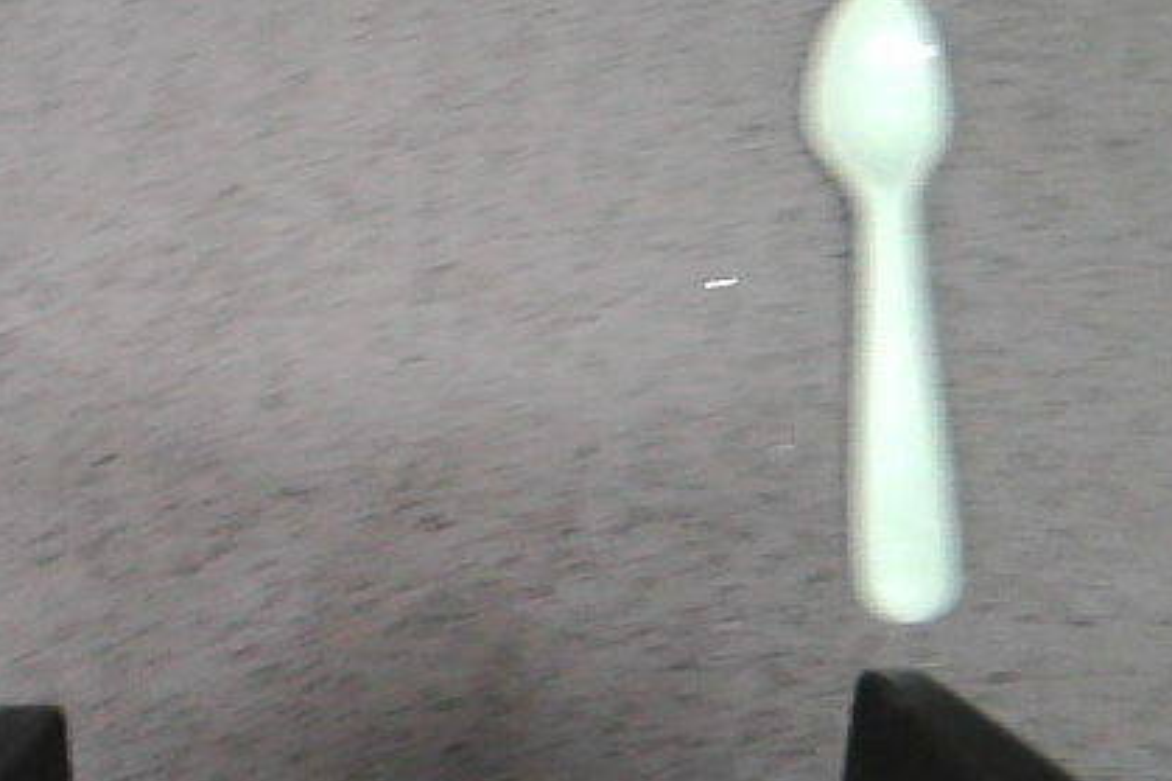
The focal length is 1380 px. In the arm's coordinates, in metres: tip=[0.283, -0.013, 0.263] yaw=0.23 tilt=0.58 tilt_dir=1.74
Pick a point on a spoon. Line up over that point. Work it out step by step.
Spoon: pixel (879, 82)
Going straight down, the gripper lands at: (399, 738)
Gap right in the picture ≈ 0.118 m
Gap up in the picture ≈ 0.160 m
Picture right, in the arm's axes = (cos(yaw), sin(yaw)) = (cos(0.23), sin(0.23)) = (0.974, 0.228)
Picture up, in the arm's axes = (-sin(yaw), cos(yaw)) = (-0.228, 0.974)
Move = gap right × picture right + gap up × picture up = 0.118 × (0.974, 0.228) + 0.160 × (-0.228, 0.974) = (0.078, 0.183) m
Target = tip + move = (0.283, -0.013) + (0.078, 0.183) = (0.361, 0.170) m
Distance to move = √(0.078² + 0.183²) = 0.199 m
Lined up already (within 0.02 m)? 0.199 ≥ 0.02, so no
